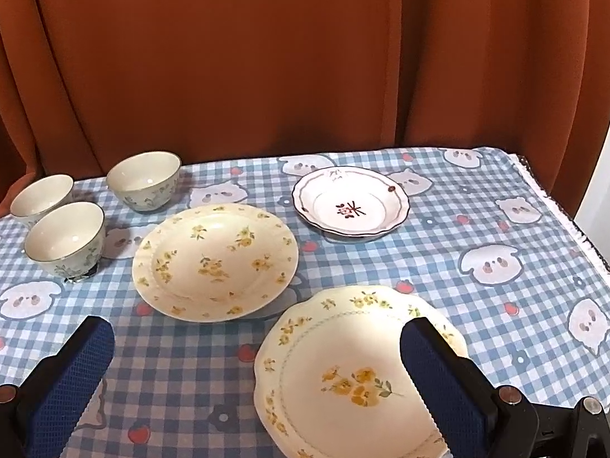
When the scalloped cream plate near (337,400) and the round flowered plate near (210,263) are compared by camera distance, the farther is the round flowered plate.
The estimated width of the round flowered plate near (210,263) is 203 millimeters.
